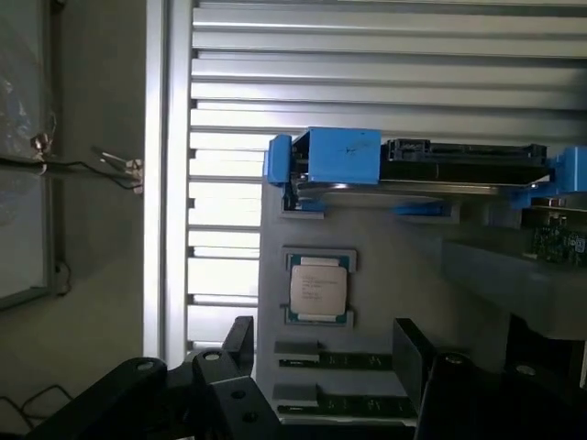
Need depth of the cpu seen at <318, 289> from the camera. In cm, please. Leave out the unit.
27.5
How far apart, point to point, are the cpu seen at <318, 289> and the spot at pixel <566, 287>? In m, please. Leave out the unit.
0.159
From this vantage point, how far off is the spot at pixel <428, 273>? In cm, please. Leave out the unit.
28.5
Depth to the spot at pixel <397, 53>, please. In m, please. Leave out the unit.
0.284
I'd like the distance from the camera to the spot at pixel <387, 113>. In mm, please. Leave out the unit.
287
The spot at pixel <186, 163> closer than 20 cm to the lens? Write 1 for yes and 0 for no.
0
